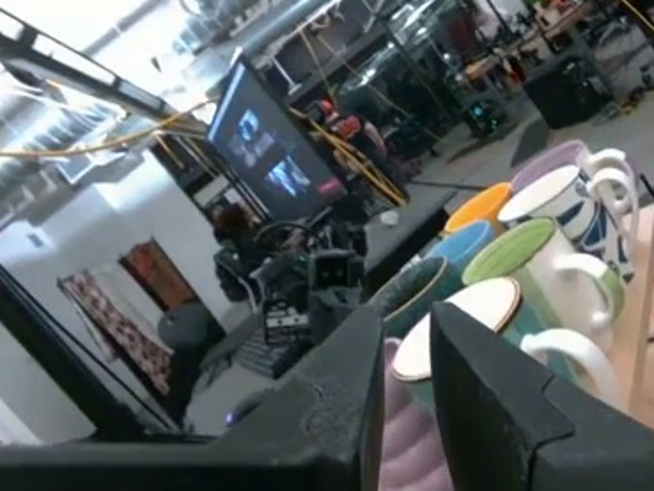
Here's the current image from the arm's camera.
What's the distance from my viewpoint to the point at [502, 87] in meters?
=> 4.91 meters
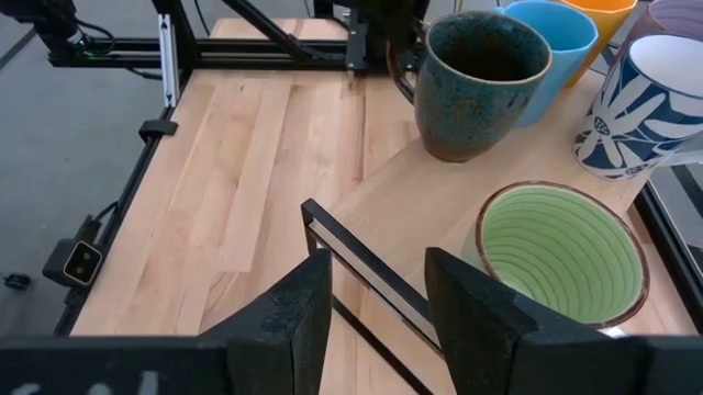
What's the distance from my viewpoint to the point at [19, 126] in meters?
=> 1.79 meters
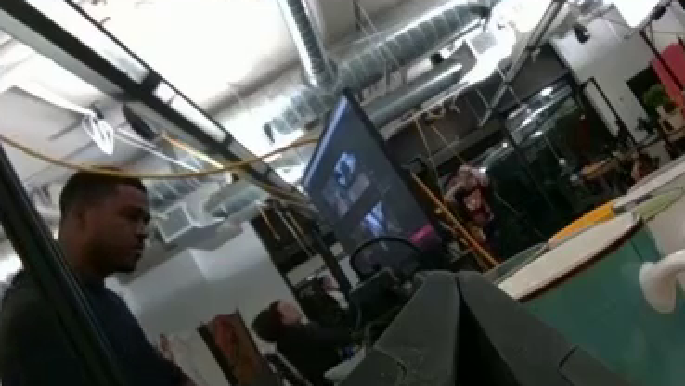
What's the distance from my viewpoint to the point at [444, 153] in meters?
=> 5.01 meters
